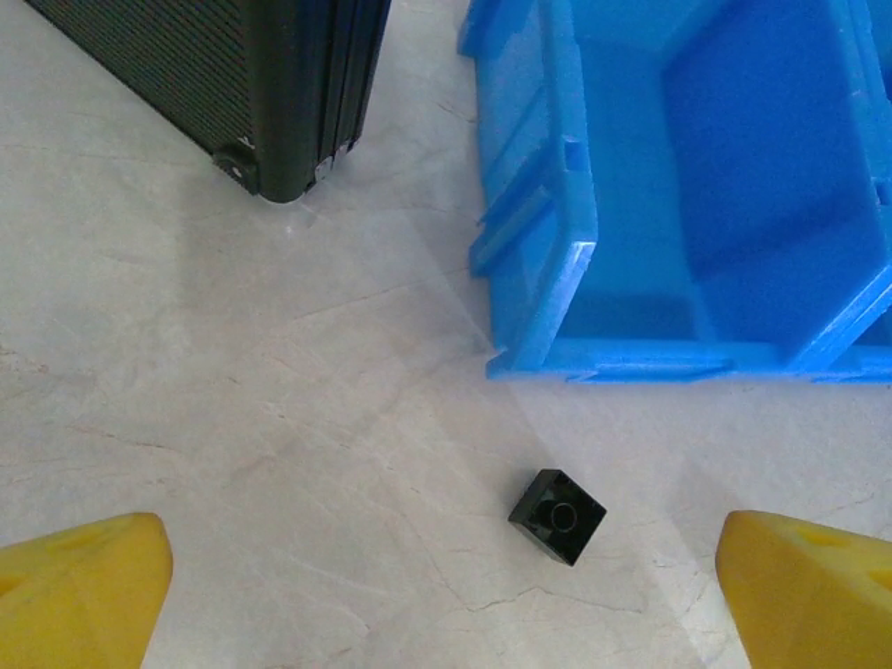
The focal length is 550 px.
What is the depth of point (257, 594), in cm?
23.3
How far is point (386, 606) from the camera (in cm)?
24.5
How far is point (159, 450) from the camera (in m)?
0.236
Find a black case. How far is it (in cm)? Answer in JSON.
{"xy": [265, 80], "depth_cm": 17.4}
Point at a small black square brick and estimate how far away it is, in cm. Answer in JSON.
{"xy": [555, 512], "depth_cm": 25.2}
